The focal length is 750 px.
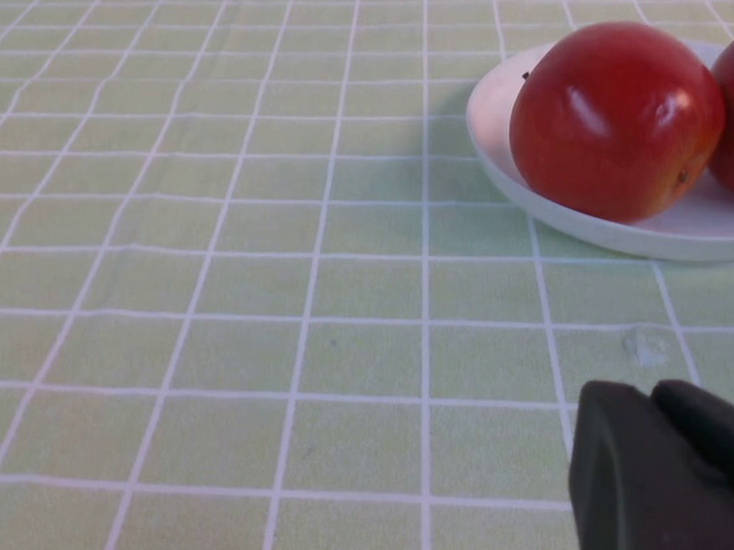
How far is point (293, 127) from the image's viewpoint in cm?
41.2

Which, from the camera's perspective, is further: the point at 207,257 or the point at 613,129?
the point at 207,257

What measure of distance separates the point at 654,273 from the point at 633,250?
0.52 inches

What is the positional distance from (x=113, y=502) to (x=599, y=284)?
0.665ft

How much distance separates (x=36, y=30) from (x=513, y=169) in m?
0.363

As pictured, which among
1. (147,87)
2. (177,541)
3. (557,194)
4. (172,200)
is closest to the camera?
(177,541)

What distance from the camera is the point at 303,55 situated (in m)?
0.478

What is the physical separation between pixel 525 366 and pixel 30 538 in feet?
0.580

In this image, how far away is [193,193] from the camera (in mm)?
369

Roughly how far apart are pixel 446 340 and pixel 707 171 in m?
0.164

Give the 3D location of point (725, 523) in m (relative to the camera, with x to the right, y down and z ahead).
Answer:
(0.034, 0.024, 0.072)

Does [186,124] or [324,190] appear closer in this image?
[324,190]

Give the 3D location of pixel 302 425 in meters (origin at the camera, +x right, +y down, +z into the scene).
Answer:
(-0.023, 0.053, 0.261)

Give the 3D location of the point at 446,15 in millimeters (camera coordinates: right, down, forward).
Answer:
(54, -178, 516)

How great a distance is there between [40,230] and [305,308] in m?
0.140

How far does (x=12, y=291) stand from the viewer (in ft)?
1.048

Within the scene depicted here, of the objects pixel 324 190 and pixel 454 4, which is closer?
pixel 324 190

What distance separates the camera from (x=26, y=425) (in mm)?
265

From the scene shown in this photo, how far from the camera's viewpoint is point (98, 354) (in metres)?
0.290

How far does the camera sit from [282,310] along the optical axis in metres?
0.305

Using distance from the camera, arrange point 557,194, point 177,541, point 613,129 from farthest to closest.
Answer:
point 557,194 → point 613,129 → point 177,541

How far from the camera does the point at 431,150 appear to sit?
390mm

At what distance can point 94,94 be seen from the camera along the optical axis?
17.68 inches
